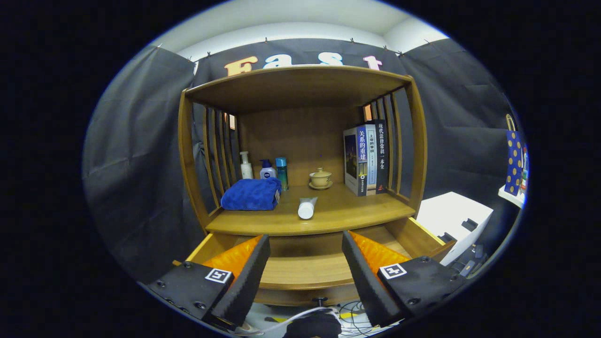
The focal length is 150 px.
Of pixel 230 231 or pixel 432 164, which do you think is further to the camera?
pixel 432 164

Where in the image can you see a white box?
(453, 220)

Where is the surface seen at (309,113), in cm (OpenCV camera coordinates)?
(2.1, -31.1, 62.8)

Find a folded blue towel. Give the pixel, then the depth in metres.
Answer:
[251,194], 0.454 metres

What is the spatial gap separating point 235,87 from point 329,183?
519mm

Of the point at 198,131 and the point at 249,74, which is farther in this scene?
the point at 198,131

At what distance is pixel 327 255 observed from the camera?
380 mm

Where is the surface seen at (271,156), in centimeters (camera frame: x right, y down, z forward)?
(-14.8, -9.6, 66.9)

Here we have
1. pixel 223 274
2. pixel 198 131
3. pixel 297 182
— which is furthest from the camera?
pixel 198 131

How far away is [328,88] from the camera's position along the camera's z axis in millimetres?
392

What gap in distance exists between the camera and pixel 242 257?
0.314ft

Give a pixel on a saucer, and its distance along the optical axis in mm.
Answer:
(321,188), 607 mm

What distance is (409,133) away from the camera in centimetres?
93.0

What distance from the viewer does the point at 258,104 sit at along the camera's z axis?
19.42 inches

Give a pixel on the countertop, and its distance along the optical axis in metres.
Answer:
[338,211], 0.414 metres

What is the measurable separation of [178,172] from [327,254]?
1.113m

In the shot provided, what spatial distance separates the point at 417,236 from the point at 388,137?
367 mm

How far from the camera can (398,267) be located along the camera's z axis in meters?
0.062

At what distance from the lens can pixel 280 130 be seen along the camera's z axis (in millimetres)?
642

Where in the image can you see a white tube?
(307, 208)

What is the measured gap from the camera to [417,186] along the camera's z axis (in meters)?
0.318

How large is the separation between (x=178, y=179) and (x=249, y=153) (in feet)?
2.274
